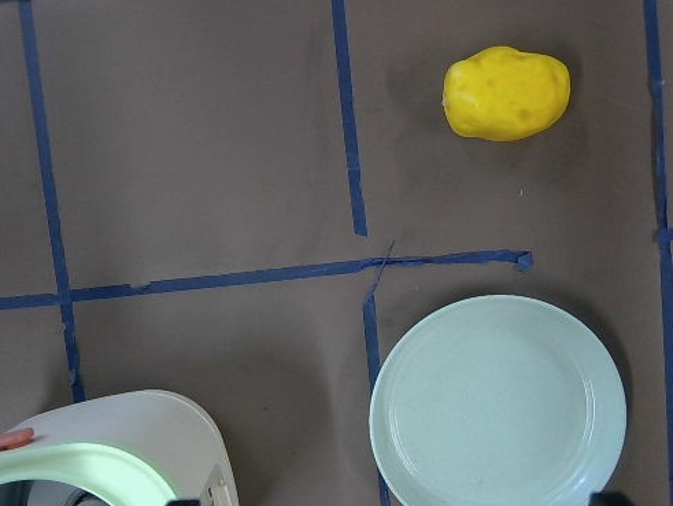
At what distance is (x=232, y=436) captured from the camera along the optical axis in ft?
1.72

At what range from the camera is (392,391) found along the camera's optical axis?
0.50 metres

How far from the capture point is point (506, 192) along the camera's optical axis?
0.50 metres

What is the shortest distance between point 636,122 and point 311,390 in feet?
1.09

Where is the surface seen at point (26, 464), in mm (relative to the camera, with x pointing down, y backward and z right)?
(119, -357, -175)

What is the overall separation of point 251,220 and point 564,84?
0.26 m

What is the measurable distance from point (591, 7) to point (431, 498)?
40.3 cm

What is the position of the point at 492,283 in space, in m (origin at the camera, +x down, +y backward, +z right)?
(0.024, -0.510, 0.125)

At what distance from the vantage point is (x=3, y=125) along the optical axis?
514 mm

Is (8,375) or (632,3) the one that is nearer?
(632,3)

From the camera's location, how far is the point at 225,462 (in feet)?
1.64

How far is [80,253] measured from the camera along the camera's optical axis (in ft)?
1.70

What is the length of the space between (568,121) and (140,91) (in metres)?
0.34

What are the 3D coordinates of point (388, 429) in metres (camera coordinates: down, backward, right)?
(0.141, -0.503, 0.042)

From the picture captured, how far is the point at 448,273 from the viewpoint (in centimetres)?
51.0

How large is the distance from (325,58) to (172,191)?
0.525 ft

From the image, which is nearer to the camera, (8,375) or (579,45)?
(579,45)

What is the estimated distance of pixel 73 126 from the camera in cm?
51.3

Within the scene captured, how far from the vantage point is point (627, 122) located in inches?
19.59

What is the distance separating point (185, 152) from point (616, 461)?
0.42m
